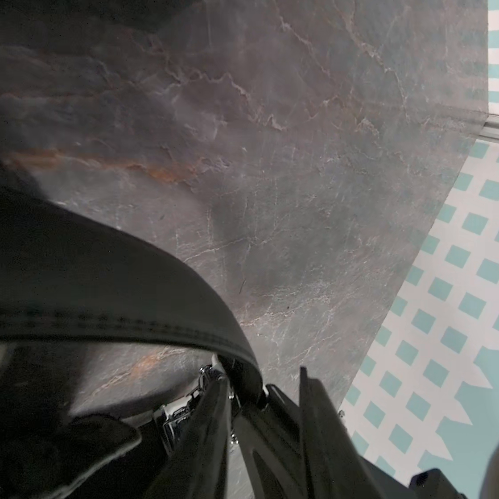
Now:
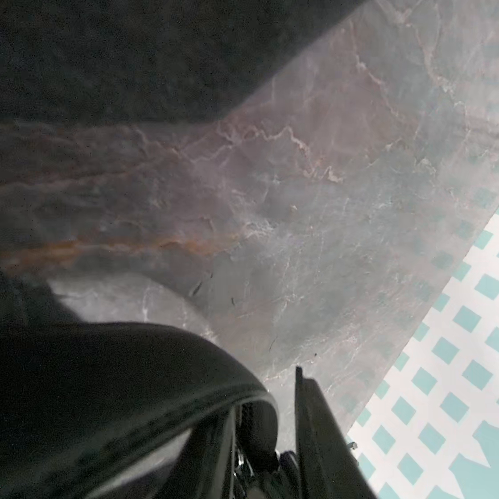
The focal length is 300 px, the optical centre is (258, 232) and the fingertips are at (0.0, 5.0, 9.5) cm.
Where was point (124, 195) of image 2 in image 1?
[92, 116]
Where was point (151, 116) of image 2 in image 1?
[108, 50]
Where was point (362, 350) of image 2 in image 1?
[337, 313]
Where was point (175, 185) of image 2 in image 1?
[134, 113]
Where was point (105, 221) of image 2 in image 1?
[79, 137]
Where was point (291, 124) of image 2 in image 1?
[230, 71]
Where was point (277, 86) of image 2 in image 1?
[212, 36]
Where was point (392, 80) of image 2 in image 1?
[318, 41]
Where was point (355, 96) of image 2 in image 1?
[285, 52]
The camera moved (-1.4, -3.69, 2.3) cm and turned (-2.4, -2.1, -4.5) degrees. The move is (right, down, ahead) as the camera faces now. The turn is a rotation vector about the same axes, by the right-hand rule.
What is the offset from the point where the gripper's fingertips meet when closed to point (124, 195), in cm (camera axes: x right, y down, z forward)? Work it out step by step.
Match in image 1: (92, 116)
Lens distortion: small
Corrected for the turn = (92, 116) rotated by (2.4, 2.1, 4.5) degrees = (113, 91)
Disparity in y = 91 - 195 = -104 px
Pixels from centre = 91 - 232 = -141 px
Depth = (focal length * move down - pixels from centre * move ahead) / disparity = (300 * (-3.69) - (-141) * 2.3) / (-104) = (-1107 - (-324.3)) / (-104) = -782.7 / (-104) = 7.5 cm
Right of the camera = (x - centre x) * depth / focal length = (124 - 258) * 7.5 / 300 = -3.4 cm
Down from the camera = (y - centre y) * depth / focal length = (195 - 232) * 7.5 / 300 = -0.9 cm
From the fingertips = (right, down, depth) - fingertips = (-3.4, -0.9, 7.5) - (0.0, 5.0, 9.5) = (-3.4, -5.9, -2.0) cm
Would closing now pinch that exact spot? no
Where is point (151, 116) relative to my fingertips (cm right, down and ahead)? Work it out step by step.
Match in image 1: (108, 50)
Lens distortion: small
Corrected for the turn = (108, 50) rotated by (2.4, 2.1, 4.5) degrees = (133, 25)
Disparity in y = 25 - 116 = -91 px
Pixels from centre = 25 - 232 = -207 px
Depth = (focal length * move down - pixels from centre * move ahead) / disparity = (300 * (-3.69) - (-207) * 2.3) / (-91) = (-1107 - (-476.1)) / (-91) = -630.9 / (-91) = 6.9 cm
Right of the camera: about -2.5 cm
Down from the camera: about -2.5 cm
From the fingertips = (right, down, depth) - fingertips = (-2.5, -2.5, 6.9) - (0.0, 5.0, 9.5) = (-2.5, -7.5, -2.6) cm
Would closing now pinch that exact spot? no
